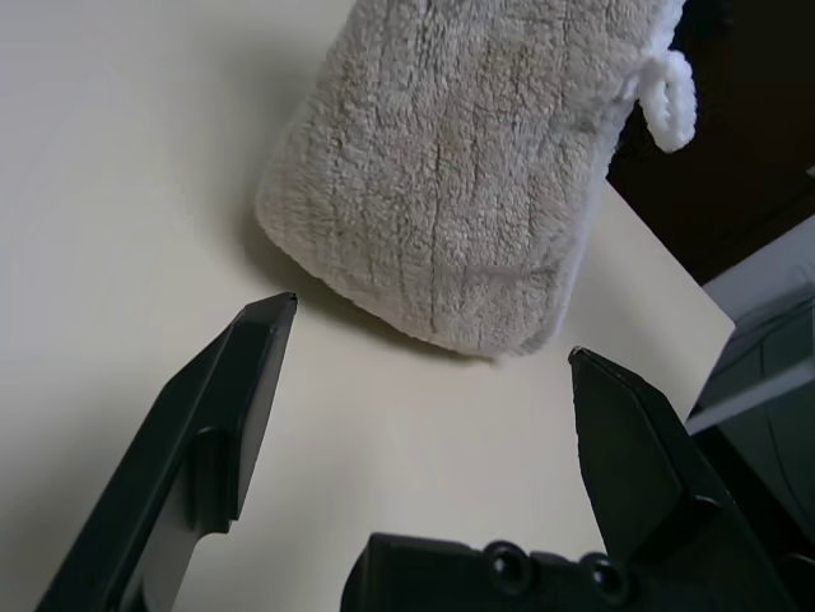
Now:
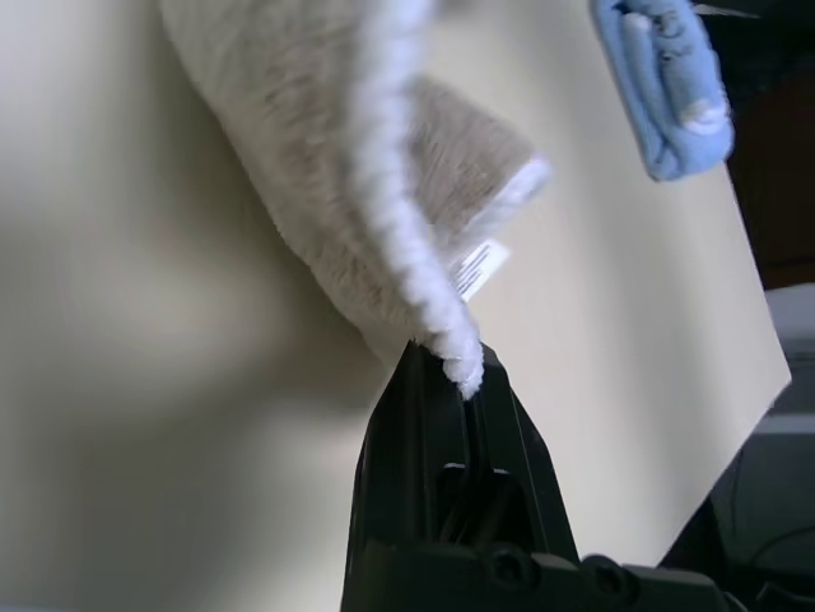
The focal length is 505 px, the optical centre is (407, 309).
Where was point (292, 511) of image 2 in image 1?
[346, 448]
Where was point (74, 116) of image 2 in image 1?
[162, 236]
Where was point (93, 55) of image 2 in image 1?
[165, 203]
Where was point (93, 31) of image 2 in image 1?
[162, 191]
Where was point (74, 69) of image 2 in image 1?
[157, 212]
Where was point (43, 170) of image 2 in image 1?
[152, 265]
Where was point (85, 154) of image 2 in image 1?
[172, 253]
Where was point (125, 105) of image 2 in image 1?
[188, 224]
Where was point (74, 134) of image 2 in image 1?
[164, 244]
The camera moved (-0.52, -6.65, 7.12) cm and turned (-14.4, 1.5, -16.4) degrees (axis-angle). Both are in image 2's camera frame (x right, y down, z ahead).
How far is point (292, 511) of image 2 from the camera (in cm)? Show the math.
In image 1: (346, 448)
Lens distortion: small
Corrected for the turn = (346, 448) rotated by (14.4, -1.5, 16.4) degrees = (317, 296)
Disparity in y = 296 - 511 = -215 px
Pixels from centre = 296 - 309 = -13 px
Depth = (focal length * move down - pixels from centre * move ahead) / disparity = (505 * (-6.65) - (-13) * 7.12) / (-215) = (-3358.25 - (-92.56)) / (-215) = -3265.69 / (-215) = 15.2 cm
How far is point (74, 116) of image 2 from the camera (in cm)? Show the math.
In image 1: (162, 236)
Lens distortion: small
Corrected for the turn = (162, 236) rotated by (14.4, -1.5, 16.4) degrees = (175, 20)
Disparity in x = 175 - 74 = 101 px
Pixels from centre = 175 - 407 = -232 px
Depth = (focal length * move right - pixels from centre * move ahead) / disparity = (505 * (-0.52) - (-232) * 7.12) / 101 = (-262.6 - (-1651.84)) / 101 = 1389.24 / 101 = 13.8 cm
